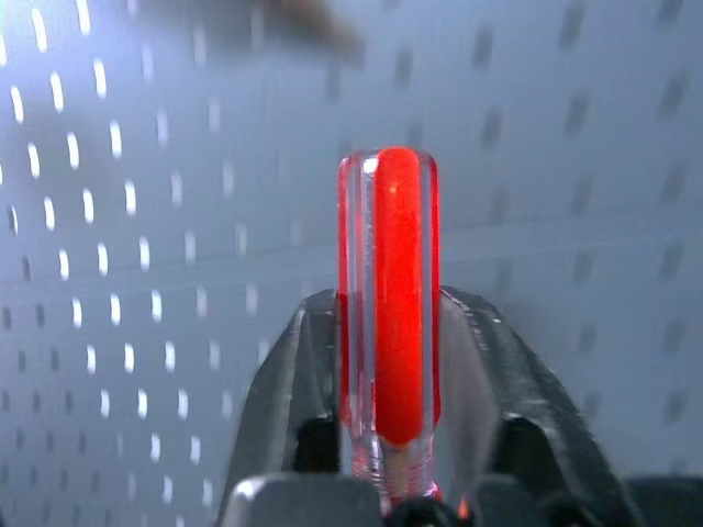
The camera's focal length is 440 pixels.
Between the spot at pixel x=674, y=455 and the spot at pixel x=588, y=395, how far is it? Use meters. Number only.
0.033
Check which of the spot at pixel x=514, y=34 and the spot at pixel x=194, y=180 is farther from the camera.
spot at pixel x=194, y=180
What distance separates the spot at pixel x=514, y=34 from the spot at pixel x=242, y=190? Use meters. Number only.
0.102
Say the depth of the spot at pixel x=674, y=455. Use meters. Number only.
0.140
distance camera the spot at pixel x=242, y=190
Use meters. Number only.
0.157
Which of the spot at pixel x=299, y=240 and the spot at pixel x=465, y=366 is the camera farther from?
spot at pixel x=299, y=240
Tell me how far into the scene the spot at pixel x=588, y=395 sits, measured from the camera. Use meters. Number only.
0.144
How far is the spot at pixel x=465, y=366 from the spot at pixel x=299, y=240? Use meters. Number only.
0.089
